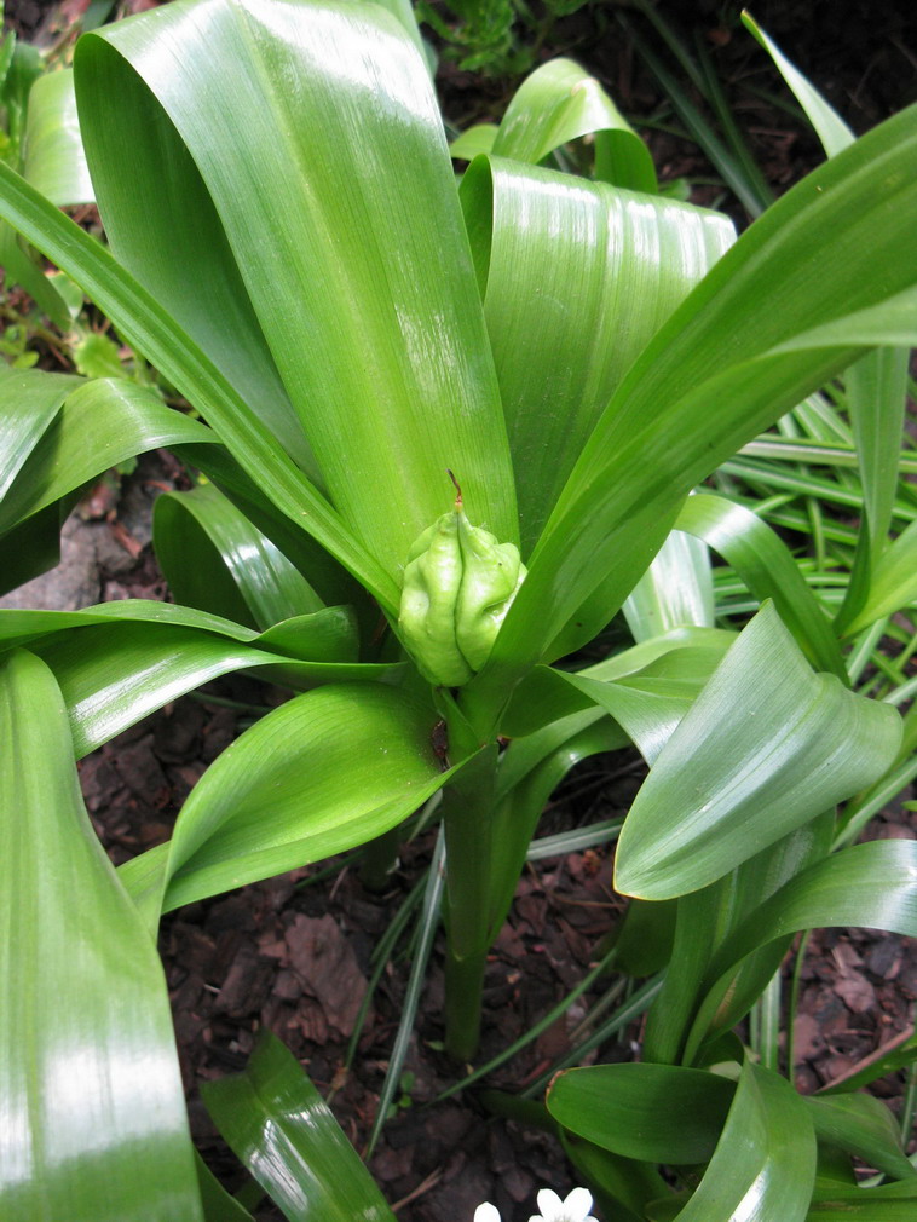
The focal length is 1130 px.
- Which sits in front relative to the camera, the pale green seed capsule at (455, 598) or the green stem at (466, 878)?
A) the green stem B) the pale green seed capsule
- B)
- Checking: how far is the spot at pixel (294, 272) from my camera right now?
A) 15.1 cm B) 28.7 cm
- B)
- Is the spot at pixel (509, 1020) less than 110 cm away from where the picture was taken?
A) Yes B) No
- A)
- distance from camera to the spot at pixel (1, 712)?
A) 5.9 cm B) 12.4 cm C) 26.0 cm
- C)
- Camera-to-spot at pixel (177, 28) range?
A) 4.5 cm B) 28.0 cm C) 15.2 cm D) 8.2 cm
- B)
